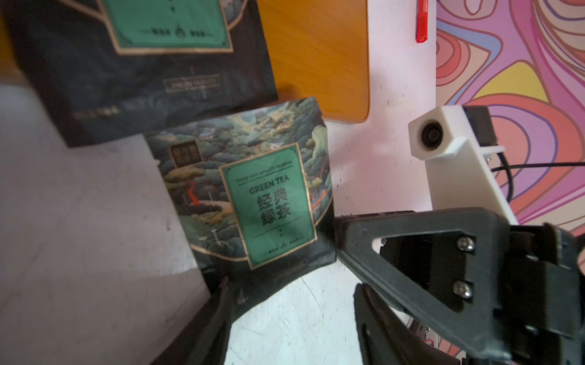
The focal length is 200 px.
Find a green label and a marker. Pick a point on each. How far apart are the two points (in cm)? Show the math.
Green label: at (265, 180), depth ≈ 9.1 cm
Marker: at (425, 37), depth ≈ 33.1 cm
Gap across the image ≈ 31.4 cm
Depth gap = 33.1 − 9.1 = 24.0 cm
Total distance = √(gap across the image² + depth gap²) = √(31.4² + 24.0²) = 39.5 cm
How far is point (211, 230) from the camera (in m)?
0.086
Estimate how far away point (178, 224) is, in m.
0.082
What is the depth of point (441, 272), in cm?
11.2
